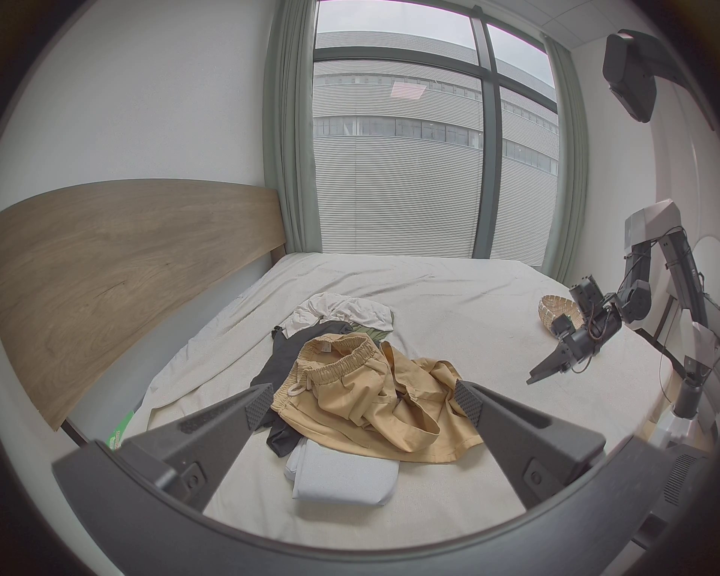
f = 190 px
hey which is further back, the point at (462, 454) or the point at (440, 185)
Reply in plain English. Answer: The point at (440, 185).
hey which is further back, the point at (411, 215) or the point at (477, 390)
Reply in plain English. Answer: The point at (411, 215).
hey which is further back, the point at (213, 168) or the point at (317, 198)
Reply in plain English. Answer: The point at (317, 198).
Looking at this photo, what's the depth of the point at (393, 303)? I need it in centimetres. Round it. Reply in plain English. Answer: Estimated at 73 cm.
